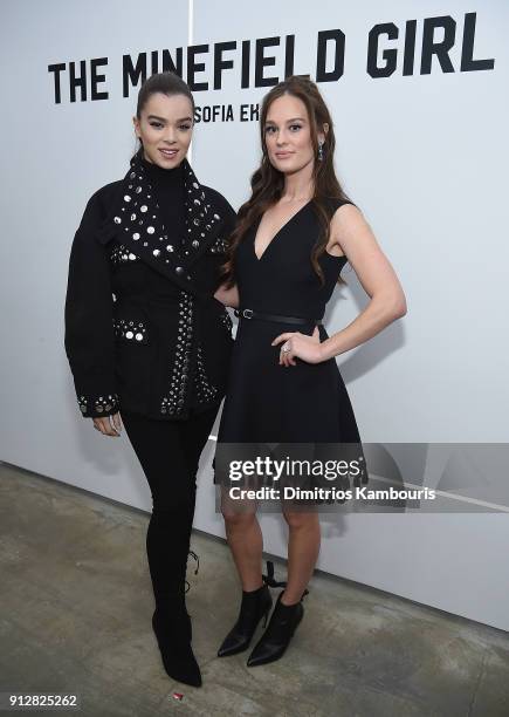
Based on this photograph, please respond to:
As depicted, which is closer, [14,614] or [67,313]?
[67,313]

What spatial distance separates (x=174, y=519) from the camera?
167 cm

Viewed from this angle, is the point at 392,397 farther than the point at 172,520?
Yes

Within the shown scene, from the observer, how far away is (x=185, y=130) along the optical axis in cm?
155

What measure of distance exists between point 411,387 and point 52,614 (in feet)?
4.74

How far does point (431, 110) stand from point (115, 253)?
3.41ft

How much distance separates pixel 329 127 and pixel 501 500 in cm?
130

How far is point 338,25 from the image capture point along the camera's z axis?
1.92 meters

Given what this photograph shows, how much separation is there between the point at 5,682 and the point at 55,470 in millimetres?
1416

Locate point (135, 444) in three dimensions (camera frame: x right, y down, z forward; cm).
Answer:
(-33, 24, 169)

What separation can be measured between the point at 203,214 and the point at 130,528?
1.58m

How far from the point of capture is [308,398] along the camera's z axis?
1648 mm

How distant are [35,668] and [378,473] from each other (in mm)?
1272

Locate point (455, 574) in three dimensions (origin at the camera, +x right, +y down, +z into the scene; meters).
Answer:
(0.69, 0.74, 2.10)

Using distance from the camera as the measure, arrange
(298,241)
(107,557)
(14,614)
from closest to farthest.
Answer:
(298,241), (14,614), (107,557)

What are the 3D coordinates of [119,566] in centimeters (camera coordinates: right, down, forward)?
(-53, 81, 238)

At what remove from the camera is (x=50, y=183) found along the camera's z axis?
273 centimetres

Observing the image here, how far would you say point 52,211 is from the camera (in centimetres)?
276

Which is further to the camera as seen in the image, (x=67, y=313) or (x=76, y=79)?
(x=76, y=79)

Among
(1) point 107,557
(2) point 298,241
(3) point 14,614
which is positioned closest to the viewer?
(2) point 298,241

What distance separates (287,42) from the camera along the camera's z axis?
2.01 meters

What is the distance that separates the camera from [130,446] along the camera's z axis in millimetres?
2762

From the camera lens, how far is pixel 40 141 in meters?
2.72
